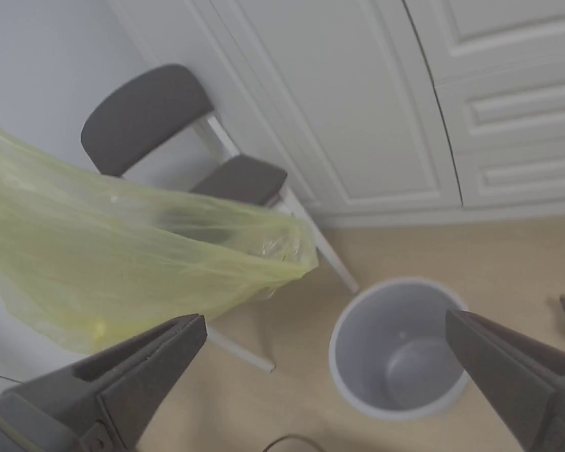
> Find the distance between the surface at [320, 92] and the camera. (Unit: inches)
Estimated at 22.0 inches.
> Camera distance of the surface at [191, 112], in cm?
Looks like 71.2 centimetres.
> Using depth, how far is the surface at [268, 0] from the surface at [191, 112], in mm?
I get 392 millimetres.
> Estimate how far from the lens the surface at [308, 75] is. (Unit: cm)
Maybe 53.5 centimetres.
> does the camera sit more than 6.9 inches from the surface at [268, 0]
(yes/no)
yes
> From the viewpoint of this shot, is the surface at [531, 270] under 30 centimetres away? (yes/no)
no
